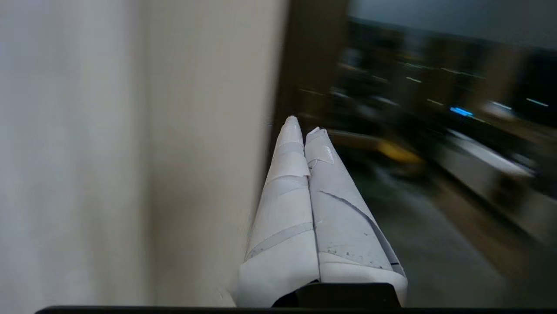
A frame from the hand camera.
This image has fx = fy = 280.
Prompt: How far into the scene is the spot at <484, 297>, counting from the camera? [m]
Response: About 1.615 m.

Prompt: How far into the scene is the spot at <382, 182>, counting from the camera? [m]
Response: About 2.607 m.

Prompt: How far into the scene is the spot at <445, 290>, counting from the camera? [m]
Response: About 1.611 m.

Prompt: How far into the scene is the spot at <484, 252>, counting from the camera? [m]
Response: About 1.983 m.

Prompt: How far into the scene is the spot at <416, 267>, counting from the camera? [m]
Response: About 1.738 m.

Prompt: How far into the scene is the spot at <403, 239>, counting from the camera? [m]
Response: About 1.967 m.

